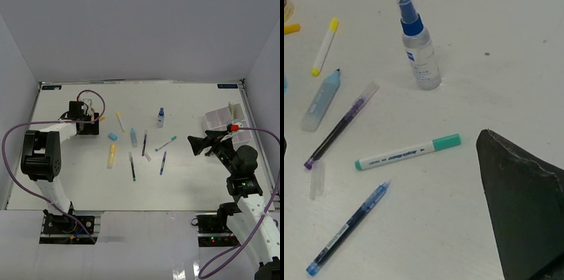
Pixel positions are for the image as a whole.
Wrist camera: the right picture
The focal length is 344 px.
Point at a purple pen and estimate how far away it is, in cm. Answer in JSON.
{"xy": [340, 122], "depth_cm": 43.7}
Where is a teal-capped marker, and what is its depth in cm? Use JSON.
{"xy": [407, 153], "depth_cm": 38.6}
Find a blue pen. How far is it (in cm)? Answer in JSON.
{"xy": [348, 227], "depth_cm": 34.9}
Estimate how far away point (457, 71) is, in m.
0.445
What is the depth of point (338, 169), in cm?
40.4
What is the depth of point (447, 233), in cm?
32.6
